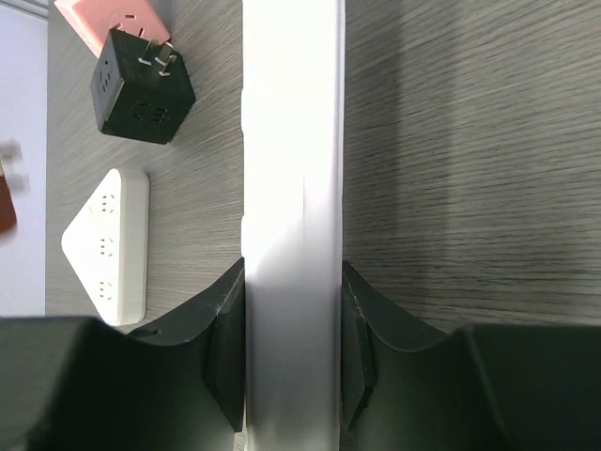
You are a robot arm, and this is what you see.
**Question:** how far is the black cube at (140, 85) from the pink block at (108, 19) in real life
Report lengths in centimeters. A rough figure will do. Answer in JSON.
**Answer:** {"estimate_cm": 7}

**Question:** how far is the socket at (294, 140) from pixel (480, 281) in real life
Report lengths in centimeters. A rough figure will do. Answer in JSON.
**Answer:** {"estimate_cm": 9}

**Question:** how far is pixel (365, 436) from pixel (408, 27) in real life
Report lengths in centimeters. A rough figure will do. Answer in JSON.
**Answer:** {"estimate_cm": 16}

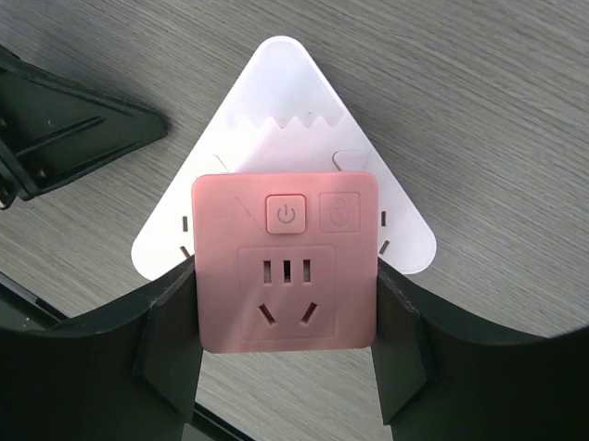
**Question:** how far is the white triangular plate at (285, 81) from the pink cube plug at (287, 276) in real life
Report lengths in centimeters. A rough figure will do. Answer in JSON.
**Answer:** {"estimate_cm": 10}

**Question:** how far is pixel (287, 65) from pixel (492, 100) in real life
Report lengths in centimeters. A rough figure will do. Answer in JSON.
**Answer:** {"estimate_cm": 12}

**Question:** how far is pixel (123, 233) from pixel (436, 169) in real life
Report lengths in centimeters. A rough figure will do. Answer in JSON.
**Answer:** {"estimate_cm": 21}

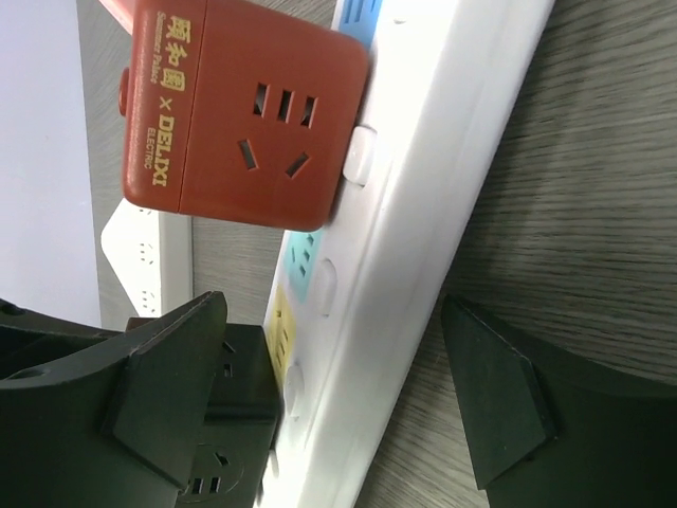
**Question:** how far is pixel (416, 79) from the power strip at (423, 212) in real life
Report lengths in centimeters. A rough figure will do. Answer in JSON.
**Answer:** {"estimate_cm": 3}

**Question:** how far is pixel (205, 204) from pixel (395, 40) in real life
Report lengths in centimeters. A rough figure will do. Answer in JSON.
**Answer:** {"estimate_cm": 7}

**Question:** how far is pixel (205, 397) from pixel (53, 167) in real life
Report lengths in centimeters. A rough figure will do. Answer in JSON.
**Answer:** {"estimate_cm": 77}

